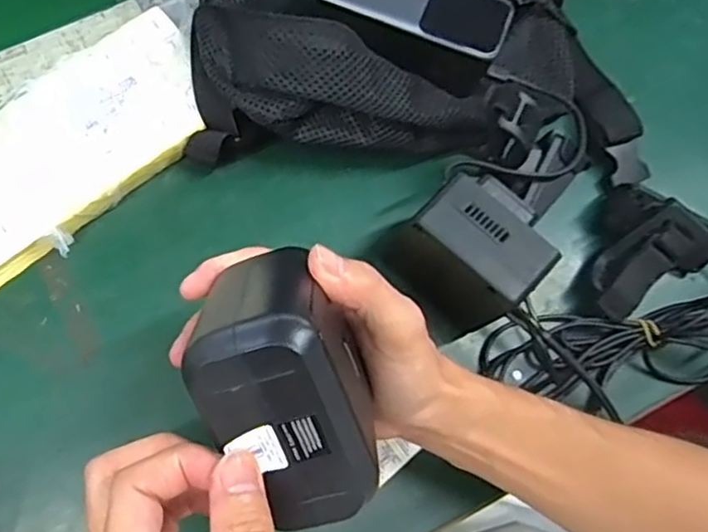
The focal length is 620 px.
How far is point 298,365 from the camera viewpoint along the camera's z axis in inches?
8.42

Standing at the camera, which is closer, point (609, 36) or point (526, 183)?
point (526, 183)

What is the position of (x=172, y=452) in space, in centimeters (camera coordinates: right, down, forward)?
(-6.7, 6.8, 21.7)

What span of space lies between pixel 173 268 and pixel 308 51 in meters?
0.158

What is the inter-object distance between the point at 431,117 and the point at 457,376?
18.6 cm

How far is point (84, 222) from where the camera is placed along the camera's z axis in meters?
0.385

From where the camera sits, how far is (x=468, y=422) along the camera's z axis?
12.53 inches

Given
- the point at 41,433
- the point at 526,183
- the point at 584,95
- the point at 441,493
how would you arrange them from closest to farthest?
1. the point at 41,433
2. the point at 441,493
3. the point at 526,183
4. the point at 584,95

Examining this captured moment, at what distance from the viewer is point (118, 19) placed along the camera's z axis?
45.4 centimetres

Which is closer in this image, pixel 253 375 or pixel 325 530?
pixel 253 375

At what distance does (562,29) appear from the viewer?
1.656 ft

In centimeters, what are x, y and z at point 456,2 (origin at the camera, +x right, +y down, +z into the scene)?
(6.4, -18.1, 46.1)

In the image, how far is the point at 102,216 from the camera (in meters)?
0.404

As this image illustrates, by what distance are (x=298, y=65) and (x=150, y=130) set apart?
108 mm

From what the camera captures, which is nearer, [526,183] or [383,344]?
[383,344]

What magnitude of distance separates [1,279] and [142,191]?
0.367ft

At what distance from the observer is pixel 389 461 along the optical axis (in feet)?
1.309

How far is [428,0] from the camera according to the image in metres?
0.457

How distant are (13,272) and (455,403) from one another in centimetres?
27.8

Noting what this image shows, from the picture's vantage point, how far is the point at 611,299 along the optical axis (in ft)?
1.457

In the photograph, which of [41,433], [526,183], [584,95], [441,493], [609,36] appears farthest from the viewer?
[609,36]

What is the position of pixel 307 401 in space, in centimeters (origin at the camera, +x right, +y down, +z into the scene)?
(-1.8, 4.8, 22.0)

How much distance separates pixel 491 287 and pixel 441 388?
0.091 metres
